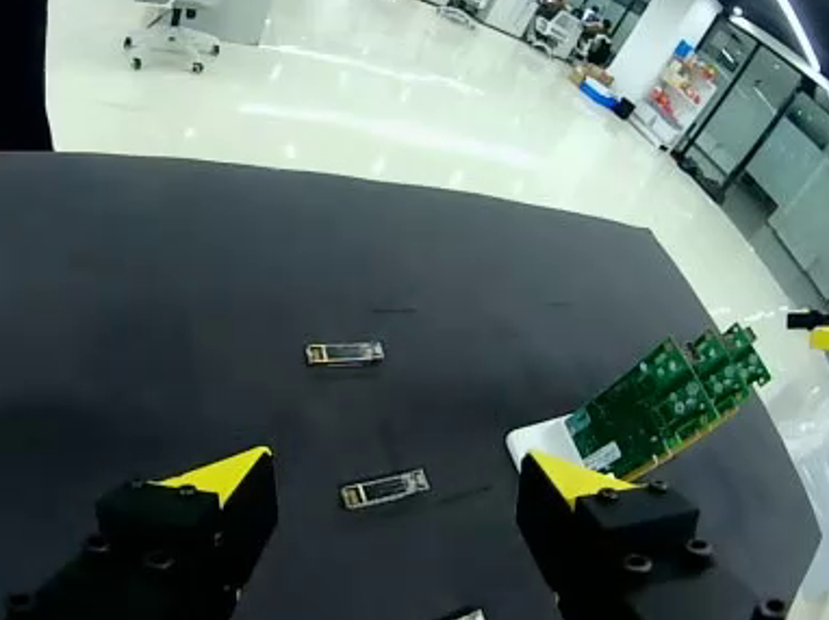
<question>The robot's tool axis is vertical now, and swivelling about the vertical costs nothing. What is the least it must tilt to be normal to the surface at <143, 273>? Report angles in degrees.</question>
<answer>about 0°</answer>
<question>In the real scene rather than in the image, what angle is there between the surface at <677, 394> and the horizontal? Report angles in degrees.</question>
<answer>about 88°</answer>
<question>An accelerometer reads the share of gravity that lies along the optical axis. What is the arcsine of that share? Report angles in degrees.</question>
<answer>about 43°</answer>
